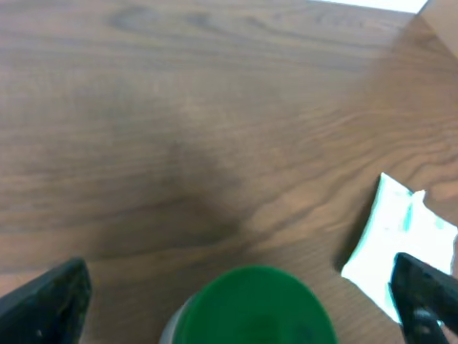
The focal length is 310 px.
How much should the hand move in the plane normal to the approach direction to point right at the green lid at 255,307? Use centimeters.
right 0.8, down 3.2
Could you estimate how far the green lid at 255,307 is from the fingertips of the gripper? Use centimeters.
3.9
